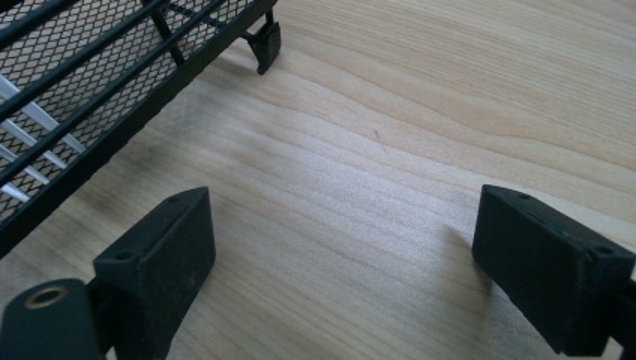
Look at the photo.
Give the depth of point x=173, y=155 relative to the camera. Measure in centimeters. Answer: 13.5cm
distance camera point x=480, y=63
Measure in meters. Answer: 0.148m
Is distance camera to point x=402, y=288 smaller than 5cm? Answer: No
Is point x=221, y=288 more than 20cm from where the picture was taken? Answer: No
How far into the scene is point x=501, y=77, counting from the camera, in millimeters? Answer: 144mm
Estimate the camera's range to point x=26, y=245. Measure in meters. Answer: 0.121m
